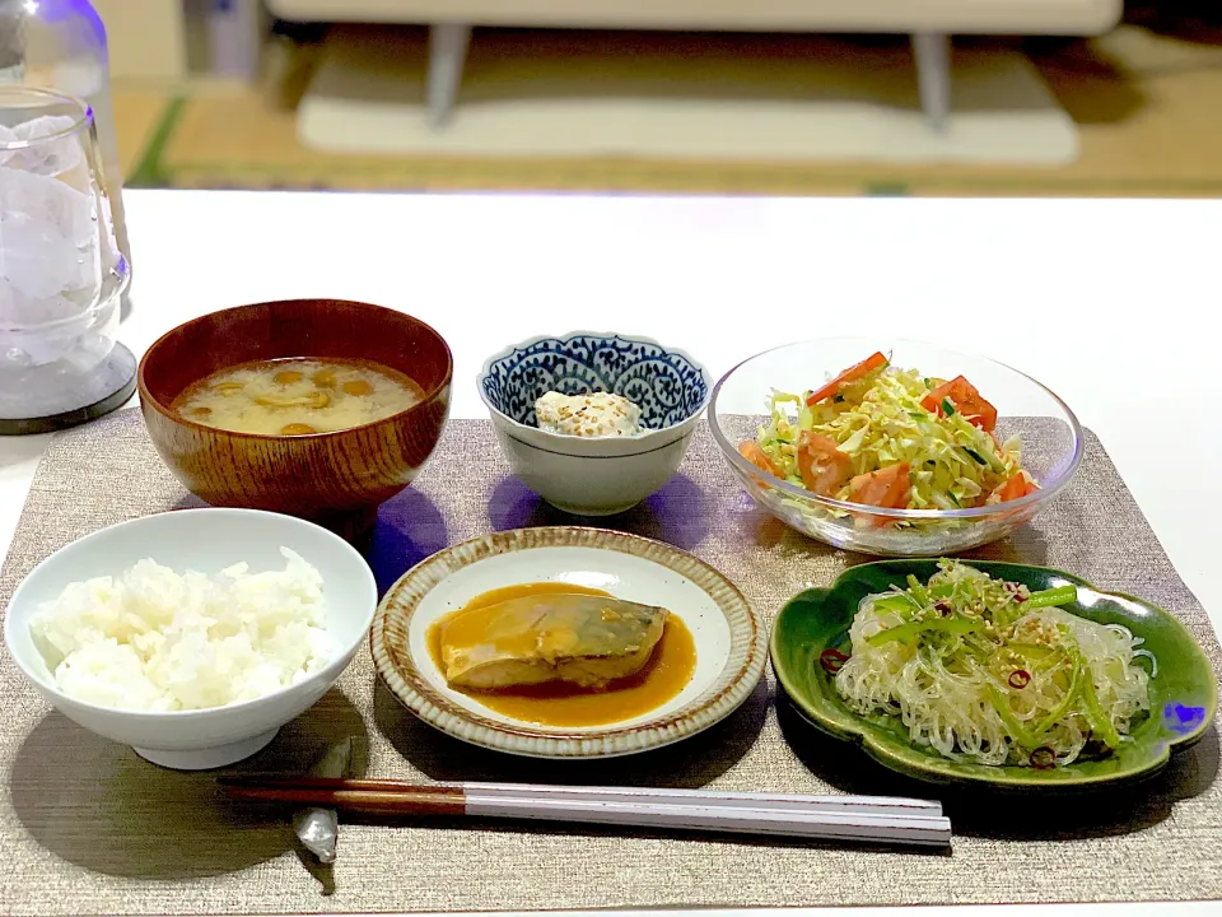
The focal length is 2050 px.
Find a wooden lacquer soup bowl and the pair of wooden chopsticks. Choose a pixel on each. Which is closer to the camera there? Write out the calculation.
Wooden lacquer soup bowl: at (298, 460), depth ≈ 71.2 cm
Pair of wooden chopsticks: at (621, 808), depth ≈ 64.3 cm
Compare the depths: 64.3 < 71.2
Closer: pair of wooden chopsticks
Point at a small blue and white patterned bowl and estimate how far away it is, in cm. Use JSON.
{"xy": [597, 456], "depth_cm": 76.5}
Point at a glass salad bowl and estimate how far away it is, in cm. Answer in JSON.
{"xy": [898, 445], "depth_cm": 78.9}
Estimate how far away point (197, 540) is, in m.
0.702
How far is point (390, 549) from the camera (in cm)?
77.0
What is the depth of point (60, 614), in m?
0.643
